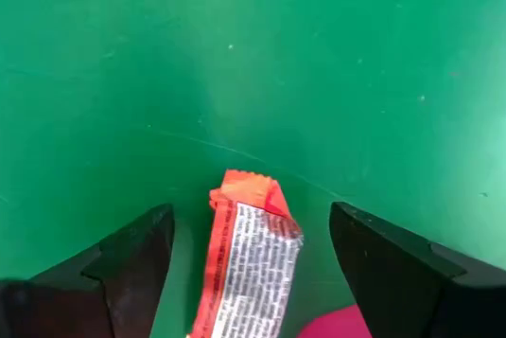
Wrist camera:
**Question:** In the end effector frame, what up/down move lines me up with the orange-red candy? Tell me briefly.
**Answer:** 0.1 inches down relative to the gripper axis.

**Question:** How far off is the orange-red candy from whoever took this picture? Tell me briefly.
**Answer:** 3.7 inches from the camera.

